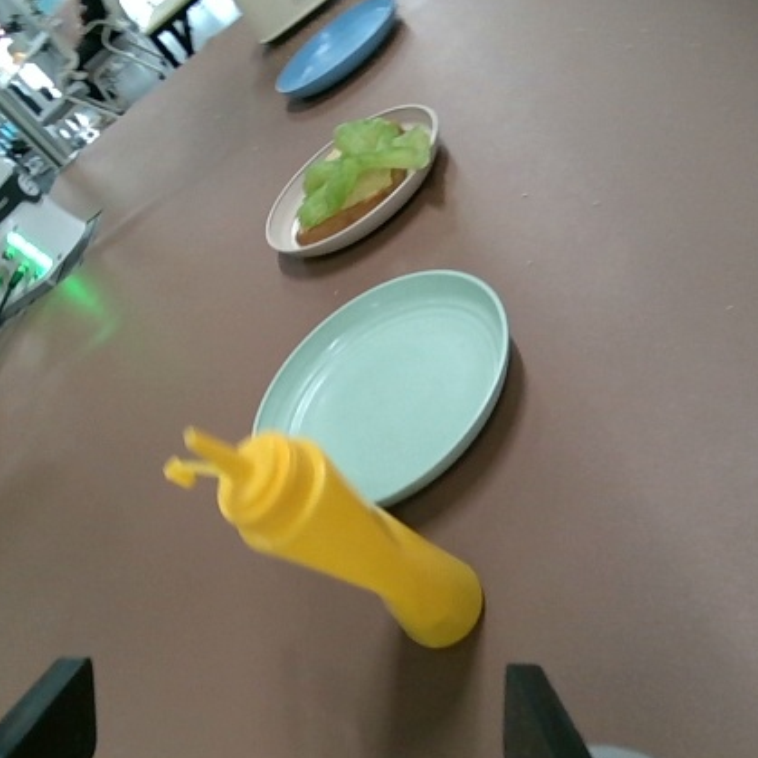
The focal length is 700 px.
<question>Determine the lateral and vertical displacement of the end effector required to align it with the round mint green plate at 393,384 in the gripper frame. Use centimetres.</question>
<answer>right 4.2 centimetres, up 4.9 centimetres</answer>
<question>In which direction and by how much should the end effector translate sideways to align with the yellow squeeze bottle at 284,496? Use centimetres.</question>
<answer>left 1.3 centimetres</answer>
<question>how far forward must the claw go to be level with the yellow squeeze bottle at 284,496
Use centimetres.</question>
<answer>roughly 10.1 centimetres</answer>
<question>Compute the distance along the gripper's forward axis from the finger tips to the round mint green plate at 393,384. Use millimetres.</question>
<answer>roughly 323 millimetres</answer>
